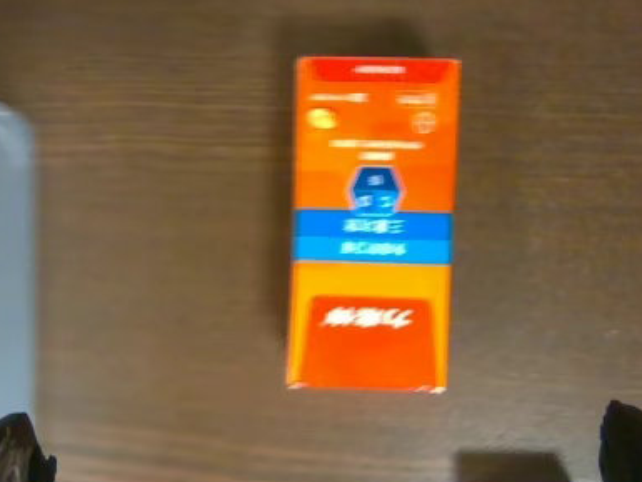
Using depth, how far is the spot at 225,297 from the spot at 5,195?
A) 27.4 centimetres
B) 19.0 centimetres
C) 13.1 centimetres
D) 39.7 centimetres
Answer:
C)
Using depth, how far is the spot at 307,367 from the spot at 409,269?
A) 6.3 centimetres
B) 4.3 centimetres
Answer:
A)
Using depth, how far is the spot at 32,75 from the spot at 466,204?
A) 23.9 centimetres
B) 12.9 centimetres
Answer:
A)
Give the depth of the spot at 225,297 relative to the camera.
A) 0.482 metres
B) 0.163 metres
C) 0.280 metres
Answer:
C)
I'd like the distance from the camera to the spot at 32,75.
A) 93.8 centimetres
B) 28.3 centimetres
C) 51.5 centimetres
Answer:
B)
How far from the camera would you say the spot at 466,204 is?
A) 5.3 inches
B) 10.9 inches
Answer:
B)
